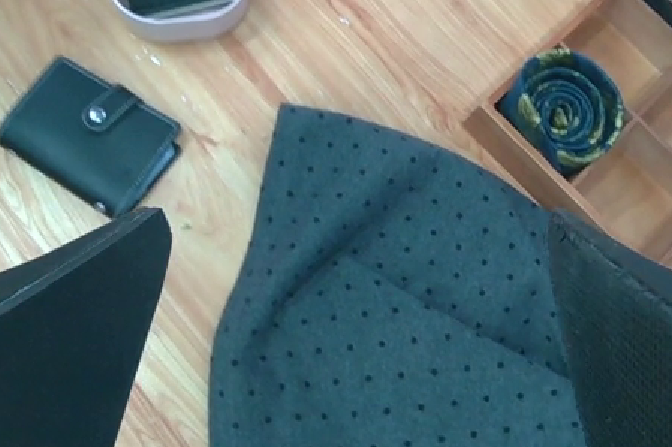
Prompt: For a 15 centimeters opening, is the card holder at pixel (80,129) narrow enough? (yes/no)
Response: yes

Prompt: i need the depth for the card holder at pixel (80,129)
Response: 17.7 inches or so.

